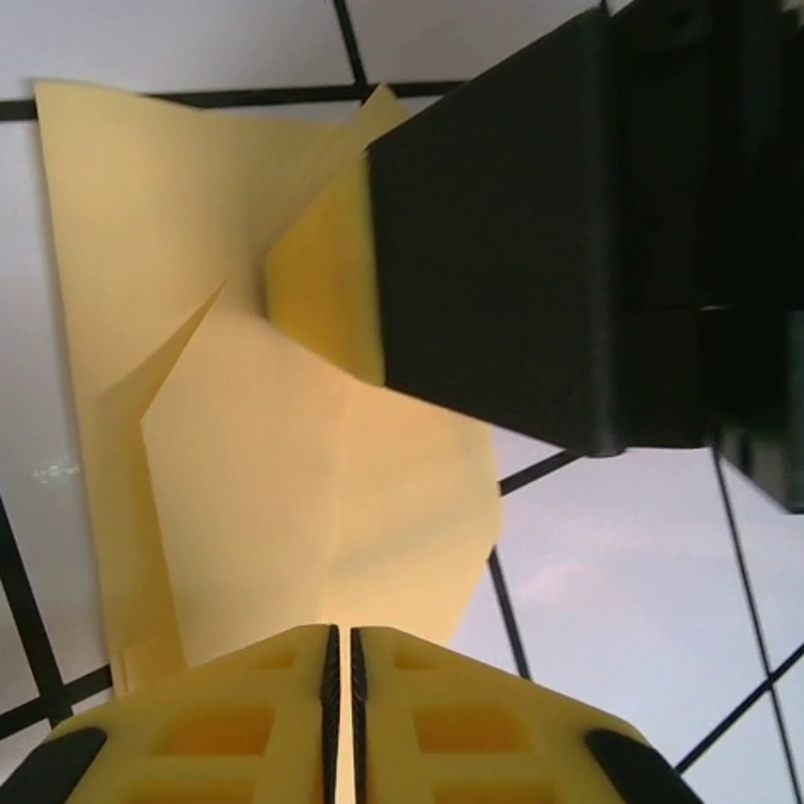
Left of the end effector or right of it, where's the sheet at (289, 475)? Tell me briefly.
Answer: Left for the sheet at (289, 475).
Does the TCP fall short of the sheet at (289, 475) after 0.07 m along its heading? (yes/no)
Answer: no
